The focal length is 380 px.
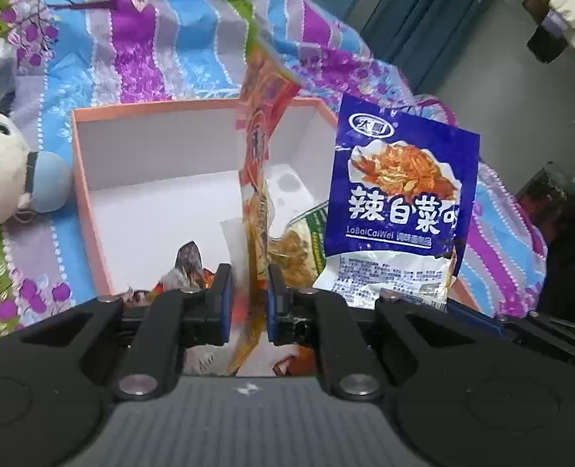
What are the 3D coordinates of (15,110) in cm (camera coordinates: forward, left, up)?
(36.5, 34.2, 14.8)

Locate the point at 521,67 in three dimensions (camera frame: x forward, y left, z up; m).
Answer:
(1.660, -1.351, 0.867)

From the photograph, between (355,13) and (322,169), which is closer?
(322,169)

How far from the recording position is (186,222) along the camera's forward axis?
1.372 feet

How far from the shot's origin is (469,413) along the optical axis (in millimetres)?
53

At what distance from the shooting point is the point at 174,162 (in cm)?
42.1

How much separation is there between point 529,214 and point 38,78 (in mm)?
1778

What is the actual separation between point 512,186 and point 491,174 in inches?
61.32

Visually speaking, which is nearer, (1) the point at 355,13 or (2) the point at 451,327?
(2) the point at 451,327

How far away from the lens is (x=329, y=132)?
0.460 m

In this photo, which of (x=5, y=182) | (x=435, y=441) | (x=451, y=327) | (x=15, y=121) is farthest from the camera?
(x=15, y=121)

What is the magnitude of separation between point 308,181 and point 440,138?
30.1 cm

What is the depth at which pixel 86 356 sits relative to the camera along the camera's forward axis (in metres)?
0.066

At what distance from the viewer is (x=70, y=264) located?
1.078ft

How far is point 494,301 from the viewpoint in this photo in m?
0.546

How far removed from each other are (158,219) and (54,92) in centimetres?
23.8

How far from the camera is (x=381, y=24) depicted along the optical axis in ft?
6.843

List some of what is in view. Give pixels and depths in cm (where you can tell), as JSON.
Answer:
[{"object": "box", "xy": [150, 151], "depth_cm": 38.6}, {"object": "red packet", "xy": [262, 151]}]
